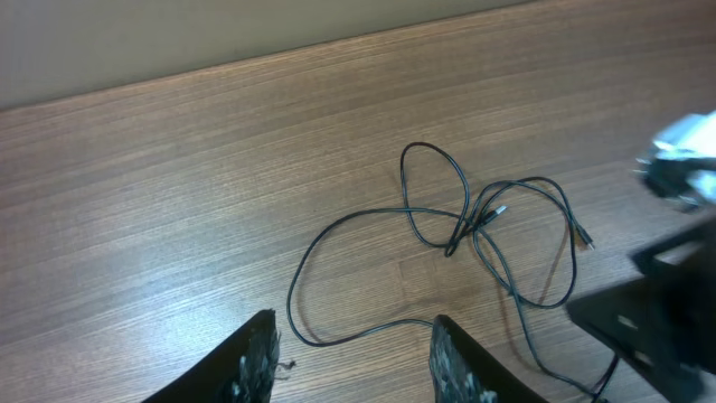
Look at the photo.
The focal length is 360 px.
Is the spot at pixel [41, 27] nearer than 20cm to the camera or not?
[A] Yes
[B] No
B
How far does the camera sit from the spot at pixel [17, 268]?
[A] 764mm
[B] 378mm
B
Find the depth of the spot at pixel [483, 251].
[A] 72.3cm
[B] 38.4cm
B
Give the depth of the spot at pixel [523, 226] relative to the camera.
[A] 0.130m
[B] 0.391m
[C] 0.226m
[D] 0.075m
B
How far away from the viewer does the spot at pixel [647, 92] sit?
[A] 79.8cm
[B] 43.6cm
B
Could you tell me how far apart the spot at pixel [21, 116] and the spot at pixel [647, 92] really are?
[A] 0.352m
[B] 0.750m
B
